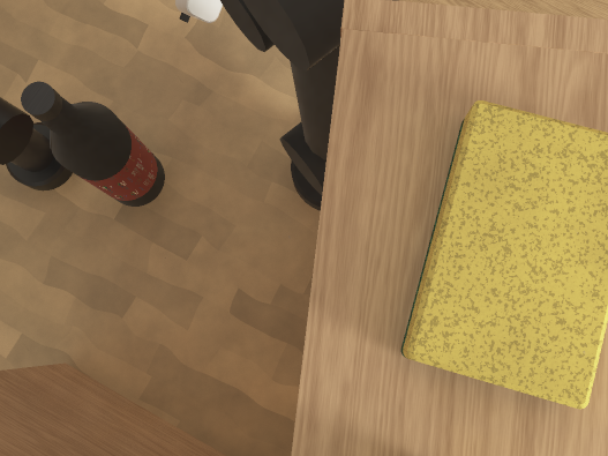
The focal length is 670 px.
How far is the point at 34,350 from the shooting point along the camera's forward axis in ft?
2.767

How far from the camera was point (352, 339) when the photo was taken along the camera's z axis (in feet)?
0.891

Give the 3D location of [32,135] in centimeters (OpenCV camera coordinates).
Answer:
(-31.9, -10.9, 78.6)

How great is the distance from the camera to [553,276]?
9.78 inches

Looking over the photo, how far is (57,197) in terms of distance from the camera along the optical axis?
0.873 m

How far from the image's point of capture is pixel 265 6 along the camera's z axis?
0.396 m

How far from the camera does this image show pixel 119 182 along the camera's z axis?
0.748m

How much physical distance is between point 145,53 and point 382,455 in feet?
2.472

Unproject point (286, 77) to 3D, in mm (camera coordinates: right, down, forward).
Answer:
(-23, -198, 888)

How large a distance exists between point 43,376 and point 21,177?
10.45 inches

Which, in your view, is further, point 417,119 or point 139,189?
point 139,189

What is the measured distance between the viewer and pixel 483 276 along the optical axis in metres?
0.249

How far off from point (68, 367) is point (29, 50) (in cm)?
43.0

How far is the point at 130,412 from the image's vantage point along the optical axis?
2.537 feet

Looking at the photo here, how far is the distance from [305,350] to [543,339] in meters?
0.091
